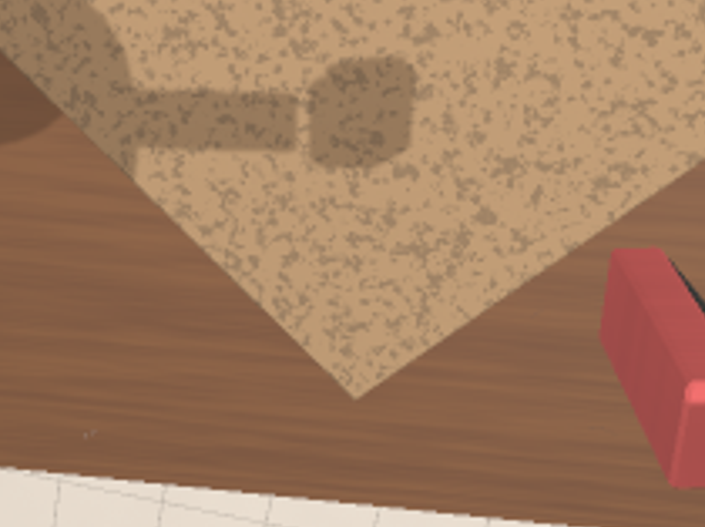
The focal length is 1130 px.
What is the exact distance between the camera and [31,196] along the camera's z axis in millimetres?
309

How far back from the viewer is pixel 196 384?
1.113 feet

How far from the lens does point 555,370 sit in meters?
0.334

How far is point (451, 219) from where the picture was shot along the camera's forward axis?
0.236 metres

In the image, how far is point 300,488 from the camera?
357mm

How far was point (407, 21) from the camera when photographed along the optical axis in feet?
0.706

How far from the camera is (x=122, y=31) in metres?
0.217
